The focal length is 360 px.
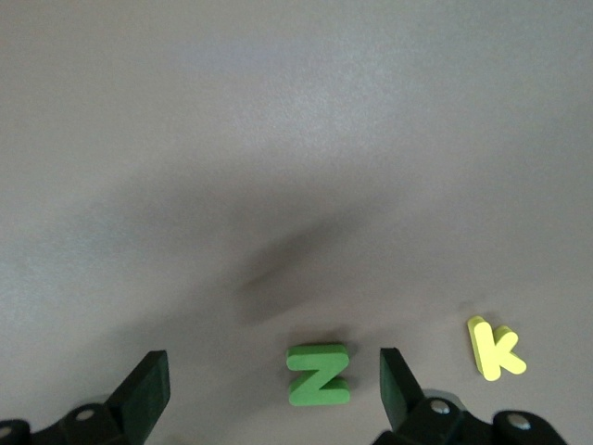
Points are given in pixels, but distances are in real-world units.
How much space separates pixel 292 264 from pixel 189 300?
0.055m

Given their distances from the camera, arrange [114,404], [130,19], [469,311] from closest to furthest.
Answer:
[114,404] < [130,19] < [469,311]

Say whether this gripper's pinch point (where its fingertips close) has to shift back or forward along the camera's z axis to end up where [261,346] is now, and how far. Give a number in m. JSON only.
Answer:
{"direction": "forward", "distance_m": 0.022}

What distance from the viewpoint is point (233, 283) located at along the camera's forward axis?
7.07 inches

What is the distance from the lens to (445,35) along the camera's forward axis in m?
0.159

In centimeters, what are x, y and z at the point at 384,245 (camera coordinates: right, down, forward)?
(4.2, 1.0, 17.7)

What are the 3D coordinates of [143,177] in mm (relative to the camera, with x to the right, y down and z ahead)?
(-74, -22, 169)

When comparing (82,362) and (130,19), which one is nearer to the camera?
(130,19)

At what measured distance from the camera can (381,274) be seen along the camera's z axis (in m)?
0.180

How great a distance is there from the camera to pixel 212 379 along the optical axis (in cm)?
18.9

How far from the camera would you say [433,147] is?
0.169 m

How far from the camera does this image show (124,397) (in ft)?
0.374

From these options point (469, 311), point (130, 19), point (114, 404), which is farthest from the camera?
point (469, 311)

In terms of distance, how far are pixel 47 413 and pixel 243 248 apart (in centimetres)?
14.1

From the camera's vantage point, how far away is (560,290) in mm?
182

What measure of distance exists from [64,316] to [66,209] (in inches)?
2.19

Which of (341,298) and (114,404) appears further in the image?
(341,298)

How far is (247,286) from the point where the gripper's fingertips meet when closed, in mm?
36

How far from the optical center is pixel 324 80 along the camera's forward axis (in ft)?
0.533

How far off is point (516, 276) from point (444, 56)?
11.4 centimetres

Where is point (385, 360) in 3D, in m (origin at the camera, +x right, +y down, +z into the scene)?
(0.033, 0.052, 0.136)

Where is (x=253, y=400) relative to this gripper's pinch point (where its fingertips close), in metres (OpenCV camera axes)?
(-0.013, 0.035, 0.028)

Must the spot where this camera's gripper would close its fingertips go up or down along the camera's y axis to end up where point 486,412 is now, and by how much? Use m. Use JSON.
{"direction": "down", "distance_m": 0.043}

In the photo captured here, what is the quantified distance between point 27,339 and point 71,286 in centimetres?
3.9

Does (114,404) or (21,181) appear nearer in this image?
(114,404)

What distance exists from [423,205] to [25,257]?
0.648ft

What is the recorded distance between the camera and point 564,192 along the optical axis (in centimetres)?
17.3
